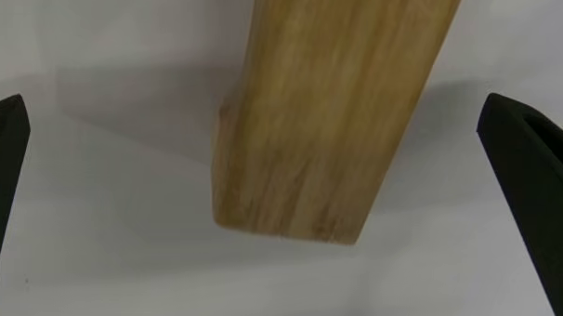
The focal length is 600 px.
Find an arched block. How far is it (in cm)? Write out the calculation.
Pixel: (340, 68)
Edge pixels: (246, 48), (424, 86)
Apparent span = √((424 − 246)² + (86 − 48)²) = 182 px
Actual span ≈ 3.0 cm
Distance = focal length × actual span / apparent span = 600 × 3.0 / 182 = 9.9 cm
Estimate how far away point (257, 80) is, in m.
0.100
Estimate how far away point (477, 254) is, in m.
0.163
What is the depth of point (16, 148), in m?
0.114
